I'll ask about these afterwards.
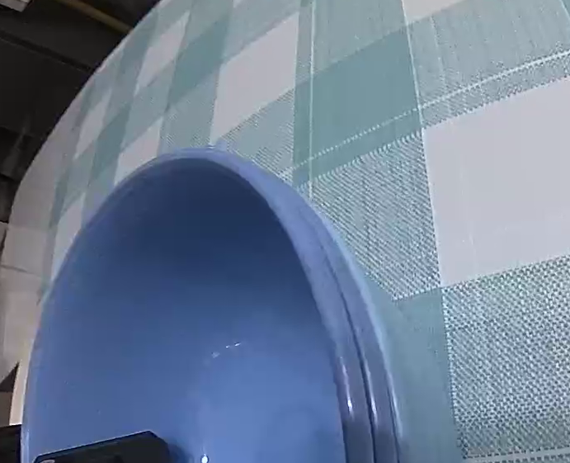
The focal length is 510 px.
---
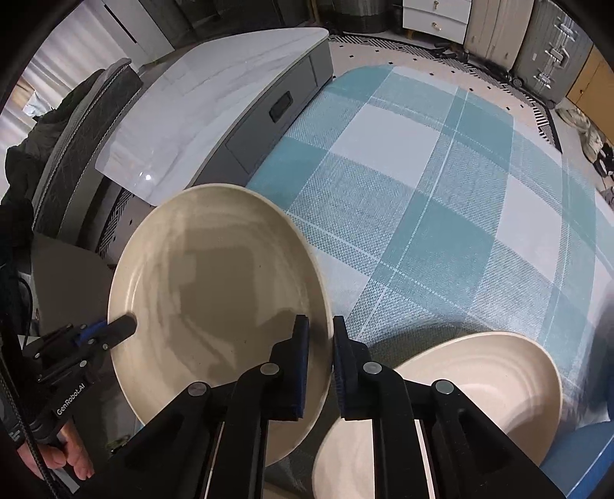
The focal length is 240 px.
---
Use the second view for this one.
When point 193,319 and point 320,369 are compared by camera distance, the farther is point 193,319.
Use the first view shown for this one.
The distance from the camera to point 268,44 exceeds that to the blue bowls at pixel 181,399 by 143 mm.
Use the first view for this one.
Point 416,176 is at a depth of 206 mm.
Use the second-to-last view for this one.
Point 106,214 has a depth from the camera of 171 mm.
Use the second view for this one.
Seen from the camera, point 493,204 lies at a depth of 146 mm.
